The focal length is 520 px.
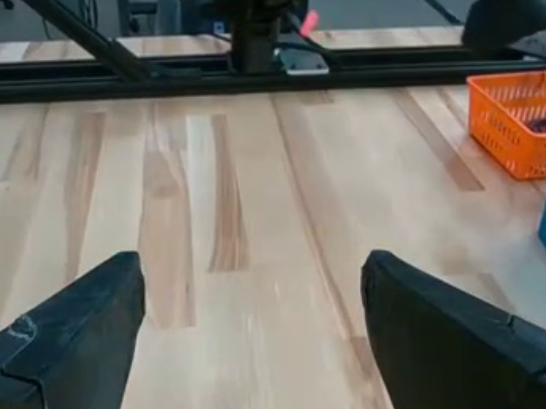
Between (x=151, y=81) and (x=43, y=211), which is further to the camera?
(x=151, y=81)

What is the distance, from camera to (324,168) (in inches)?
19.41

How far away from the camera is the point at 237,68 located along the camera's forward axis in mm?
606

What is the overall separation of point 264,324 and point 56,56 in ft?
1.639

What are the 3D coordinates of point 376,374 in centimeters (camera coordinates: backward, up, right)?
(-32.7, -10.4, 6.2)

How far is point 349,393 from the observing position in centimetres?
31.5

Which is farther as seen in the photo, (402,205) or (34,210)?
(402,205)

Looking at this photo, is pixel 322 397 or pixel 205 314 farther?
pixel 205 314

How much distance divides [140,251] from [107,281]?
0.319m

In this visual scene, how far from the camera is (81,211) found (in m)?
0.424

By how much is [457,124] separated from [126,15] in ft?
7.541

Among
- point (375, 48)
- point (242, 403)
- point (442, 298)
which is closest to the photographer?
point (442, 298)

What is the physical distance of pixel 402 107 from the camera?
1.950 feet

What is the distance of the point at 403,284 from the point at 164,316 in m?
0.281

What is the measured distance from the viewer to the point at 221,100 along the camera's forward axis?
0.587 metres

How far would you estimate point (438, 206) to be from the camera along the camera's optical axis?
460 mm

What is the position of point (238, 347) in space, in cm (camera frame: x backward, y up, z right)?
(-33.4, -9.2, -2.3)

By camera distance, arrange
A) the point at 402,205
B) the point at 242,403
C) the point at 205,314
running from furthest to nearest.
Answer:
the point at 402,205 → the point at 205,314 → the point at 242,403

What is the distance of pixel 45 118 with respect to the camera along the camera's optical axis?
0.540 m

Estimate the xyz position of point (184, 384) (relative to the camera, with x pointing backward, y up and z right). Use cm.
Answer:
(-31.0, -10.8, -5.4)

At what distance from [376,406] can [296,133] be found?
0.300 metres

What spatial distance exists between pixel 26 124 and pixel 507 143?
47.8cm

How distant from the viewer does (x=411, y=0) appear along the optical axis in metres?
3.411
